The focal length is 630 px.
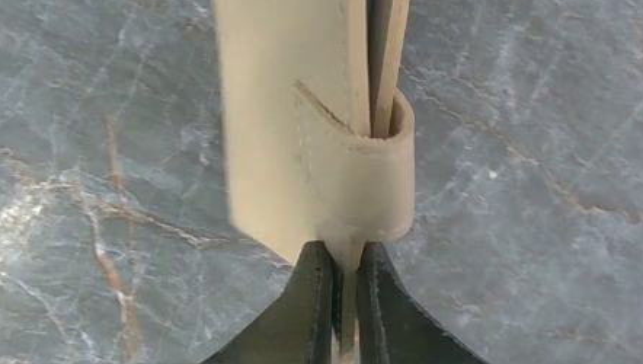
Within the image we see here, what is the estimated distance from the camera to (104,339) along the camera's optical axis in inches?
7.98

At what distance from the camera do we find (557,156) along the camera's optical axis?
0.781 feet

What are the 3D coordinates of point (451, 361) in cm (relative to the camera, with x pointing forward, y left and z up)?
(8.0, -1.7, -2.3)

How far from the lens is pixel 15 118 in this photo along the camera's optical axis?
0.172 meters

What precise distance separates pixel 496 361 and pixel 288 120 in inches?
6.95

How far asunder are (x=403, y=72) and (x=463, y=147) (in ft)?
0.125

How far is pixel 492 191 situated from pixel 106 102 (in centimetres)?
13.8

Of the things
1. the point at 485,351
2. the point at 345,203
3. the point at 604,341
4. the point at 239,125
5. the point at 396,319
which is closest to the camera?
the point at 396,319

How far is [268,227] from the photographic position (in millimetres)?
173

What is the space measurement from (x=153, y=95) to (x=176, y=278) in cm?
6.0

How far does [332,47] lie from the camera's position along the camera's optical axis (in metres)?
0.110

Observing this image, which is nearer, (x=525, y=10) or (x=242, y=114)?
(x=242, y=114)

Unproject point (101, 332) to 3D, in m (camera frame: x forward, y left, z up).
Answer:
(0.201, 0.069, -0.048)

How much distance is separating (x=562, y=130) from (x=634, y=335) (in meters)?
0.124

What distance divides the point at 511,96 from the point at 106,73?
13.5 centimetres

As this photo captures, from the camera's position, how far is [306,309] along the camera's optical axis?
0.100m

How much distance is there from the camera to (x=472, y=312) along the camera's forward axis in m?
0.251

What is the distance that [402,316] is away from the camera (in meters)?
0.096

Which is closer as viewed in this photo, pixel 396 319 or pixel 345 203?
pixel 396 319

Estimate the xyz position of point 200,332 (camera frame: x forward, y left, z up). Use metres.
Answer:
(0.213, 0.040, -0.051)

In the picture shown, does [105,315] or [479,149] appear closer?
[105,315]

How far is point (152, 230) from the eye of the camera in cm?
19.5

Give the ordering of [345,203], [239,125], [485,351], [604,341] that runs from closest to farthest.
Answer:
[345,203] < [239,125] < [485,351] < [604,341]
